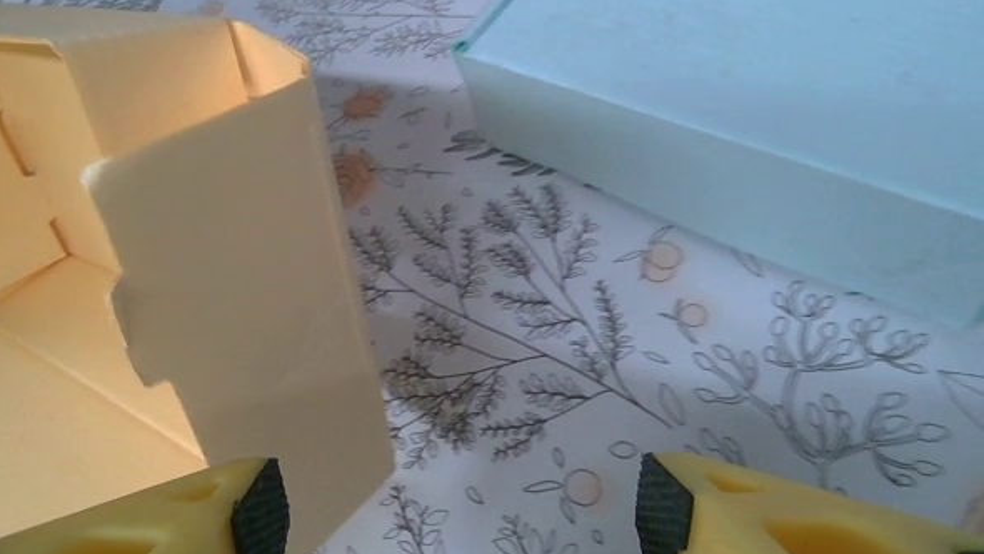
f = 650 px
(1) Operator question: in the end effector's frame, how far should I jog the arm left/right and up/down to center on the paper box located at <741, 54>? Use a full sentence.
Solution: The sideways and vertical offset from the gripper's axis to the paper box located at <741, 54> is 73 millimeters right and 44 millimeters up.
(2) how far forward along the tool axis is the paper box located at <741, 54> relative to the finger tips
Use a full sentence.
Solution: The along-axis distance from the fingertips to the paper box located at <741, 54> works out to 100 millimeters.
